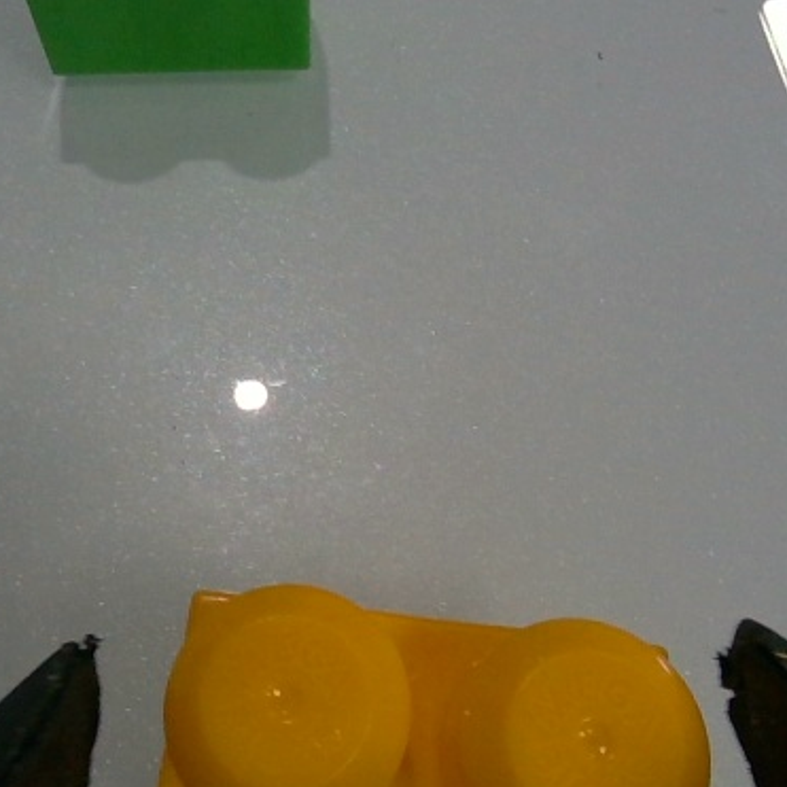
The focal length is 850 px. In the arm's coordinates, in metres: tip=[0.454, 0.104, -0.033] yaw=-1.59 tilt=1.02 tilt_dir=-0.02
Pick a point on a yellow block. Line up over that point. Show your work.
Yellow block: pixel (429, 747)
Spot straight below the gripper: (385, 630)
Error right in the picture ≈ 0.004 m
Error up in the picture ≈ -0.013 m
Picture right, in the arm's axes = (cos(yaw), sin(yaw)) = (cos(-1.59), sin(-1.59)) = (-0.019, -1.000)
Picture up, in the arm's axes = (-sin(yaw), cos(yaw)) = (1.000, -0.019)
Move = error right × picture right + error up × picture up = 0.004 × (-0.019, -1.000) + (-0.013) × (1.000, -0.019) = (-0.013, -0.004) m
New position = tip + move = (0.454, 0.104) + (-0.013, -0.004) = (0.441, 0.100) m
Distance to move = √((-0.013)² + (-0.004)²) = 0.014 m
Lined up to begin with (within 0.02 m)? 0.014 < 0.02, so yes
